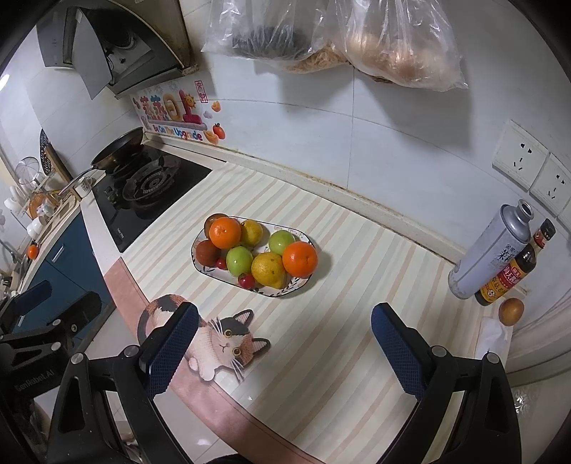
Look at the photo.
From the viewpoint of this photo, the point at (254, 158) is 63 cm away.
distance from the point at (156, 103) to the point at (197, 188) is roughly 55 cm
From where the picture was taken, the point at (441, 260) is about 41 cm away.
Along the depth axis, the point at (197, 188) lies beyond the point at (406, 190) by 26 cm.
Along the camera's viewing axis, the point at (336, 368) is 33 cm out.
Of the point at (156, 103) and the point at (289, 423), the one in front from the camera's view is the point at (289, 423).
